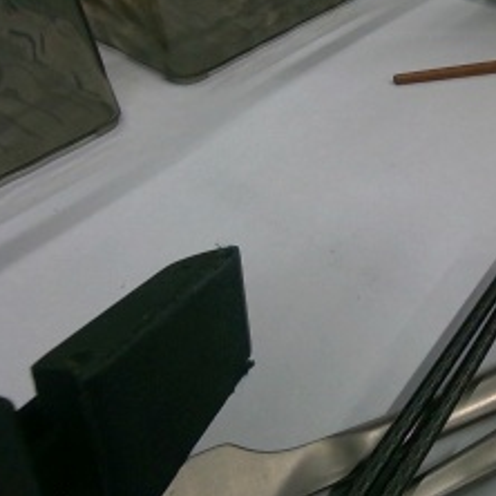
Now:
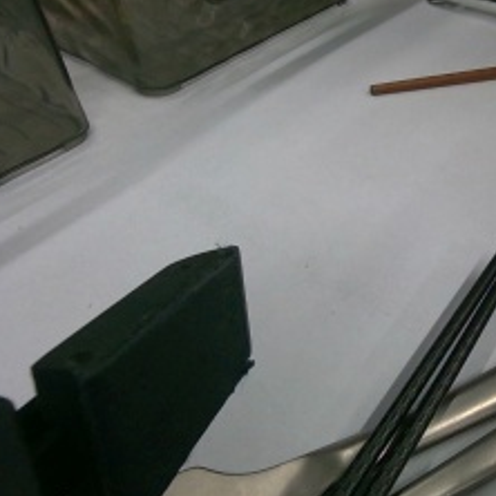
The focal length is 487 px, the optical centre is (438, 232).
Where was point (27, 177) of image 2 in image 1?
[62, 161]
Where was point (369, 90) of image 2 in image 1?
[392, 80]
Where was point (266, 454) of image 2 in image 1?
[295, 434]
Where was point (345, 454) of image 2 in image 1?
[371, 436]
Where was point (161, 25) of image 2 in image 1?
[191, 13]
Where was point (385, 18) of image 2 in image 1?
[408, 9]
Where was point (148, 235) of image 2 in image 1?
[178, 219]
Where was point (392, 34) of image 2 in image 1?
[414, 24]
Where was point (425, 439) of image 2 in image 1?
[450, 422]
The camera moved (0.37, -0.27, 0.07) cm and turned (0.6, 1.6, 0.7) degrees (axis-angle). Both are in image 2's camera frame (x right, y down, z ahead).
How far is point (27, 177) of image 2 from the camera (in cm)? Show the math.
Match in image 1: (62, 161)
Lens distortion: small
Corrected for the turn = (62, 161) rotated by (-0.6, -1.6, -0.7) degrees = (40, 169)
Shift in x = 40 − 27 = 13 px
Pixels from centre = 40 − 438 = -398 px
Depth = (focal length × move right − pixels from centre × move ahead) ÷ shift = (487 × 0.37 − (-398) × 0.07) ÷ 13 = (180.19 − (-27.86)) ÷ 13 = 208.05 ÷ 13 = 16.0 cm
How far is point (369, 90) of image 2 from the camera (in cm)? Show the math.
Match in image 1: (392, 80)
Lens distortion: small
Corrected for the turn = (392, 80) rotated by (-0.6, -1.6, -0.7) degrees = (377, 86)
Shift in x = 377 − 369 = 8 px, too small to triangulate
Estimated depth ≈ 24.2 cm
